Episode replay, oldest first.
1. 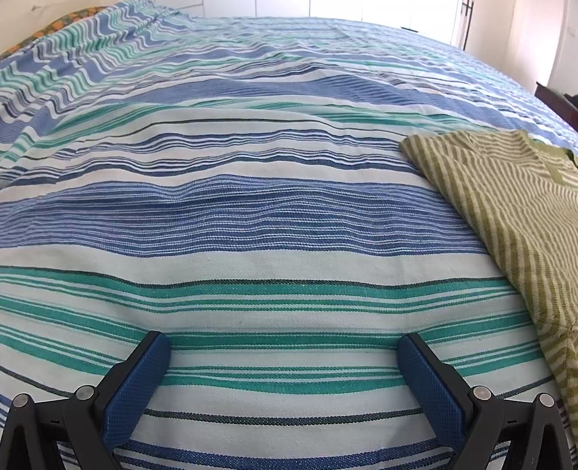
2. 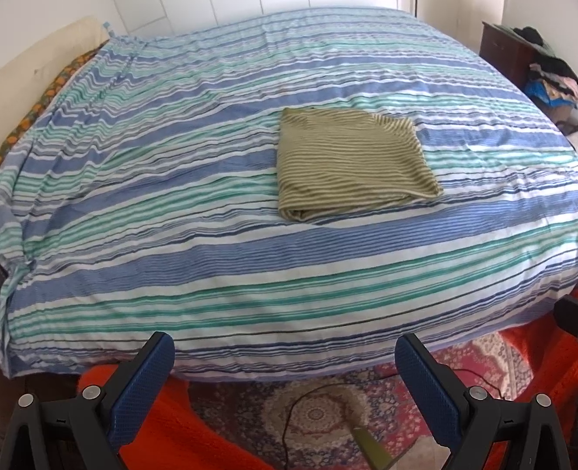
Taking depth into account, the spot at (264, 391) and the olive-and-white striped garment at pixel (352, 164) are 24.6 inches apart.
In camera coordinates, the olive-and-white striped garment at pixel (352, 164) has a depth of 15.9 inches.
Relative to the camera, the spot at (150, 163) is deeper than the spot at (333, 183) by 5.3 inches.
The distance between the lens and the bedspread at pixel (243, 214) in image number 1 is 5.1 inches.
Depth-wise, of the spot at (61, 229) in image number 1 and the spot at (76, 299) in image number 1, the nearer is the spot at (76, 299) in image number 1.
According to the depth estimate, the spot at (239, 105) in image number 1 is 8.6 inches from the camera.
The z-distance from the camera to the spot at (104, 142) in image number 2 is 24.1 inches.
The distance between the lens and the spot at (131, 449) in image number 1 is 2.4 inches.
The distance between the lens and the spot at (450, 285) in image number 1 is 4.1 inches.
